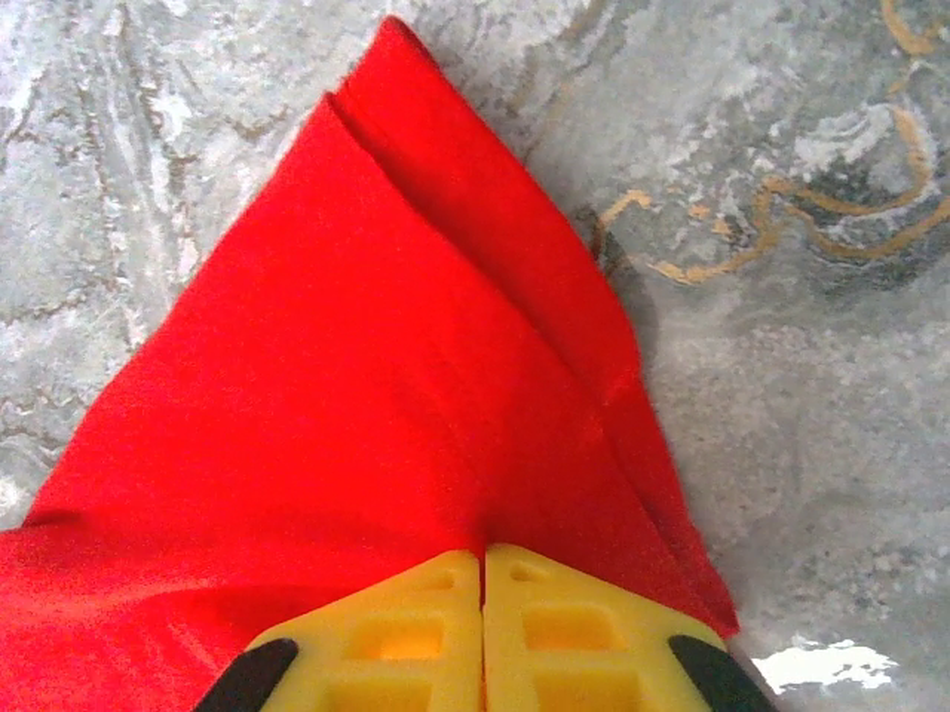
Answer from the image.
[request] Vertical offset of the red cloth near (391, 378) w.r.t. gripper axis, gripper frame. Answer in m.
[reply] 0.018 m up
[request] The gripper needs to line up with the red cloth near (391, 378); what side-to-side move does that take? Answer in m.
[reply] 0.018 m left
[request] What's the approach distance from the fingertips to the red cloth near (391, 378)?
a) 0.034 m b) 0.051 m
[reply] a) 0.034 m
